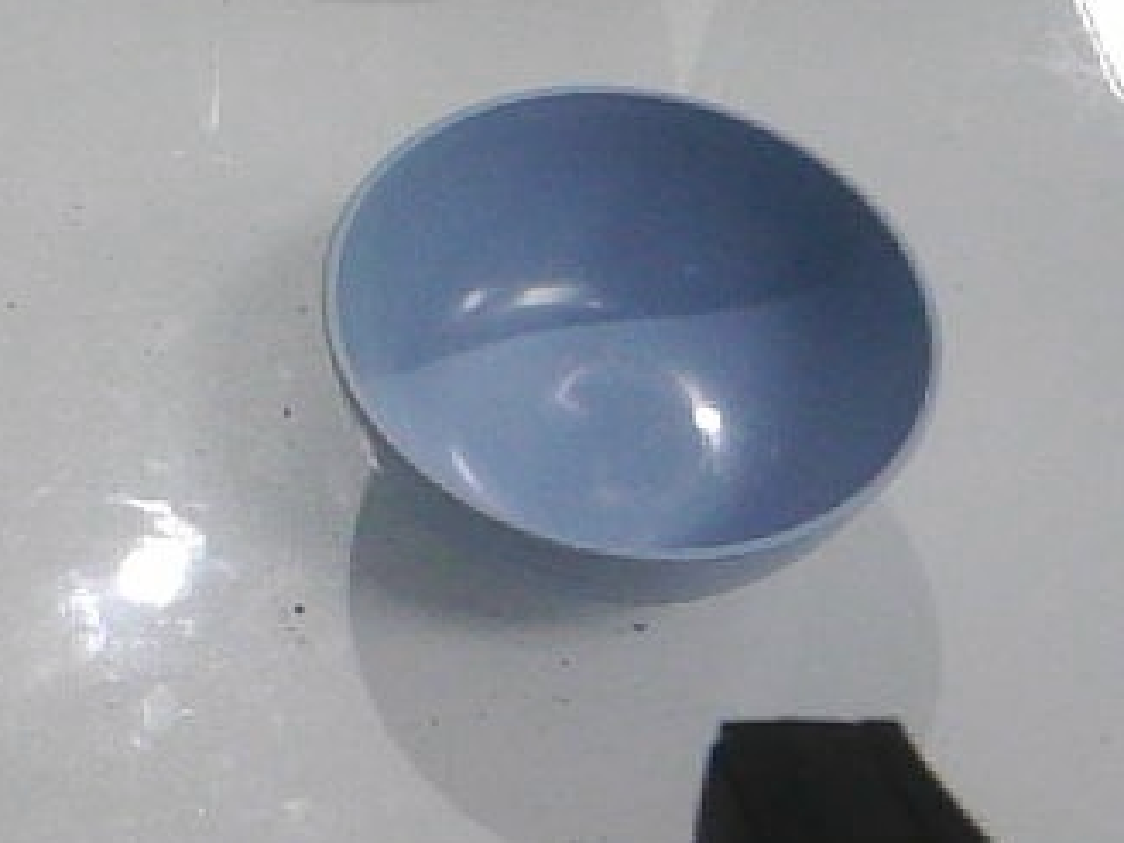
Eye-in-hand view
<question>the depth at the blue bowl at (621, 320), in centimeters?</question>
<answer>43.2 centimeters</answer>
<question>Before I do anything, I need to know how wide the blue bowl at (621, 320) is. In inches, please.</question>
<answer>5.2 inches</answer>
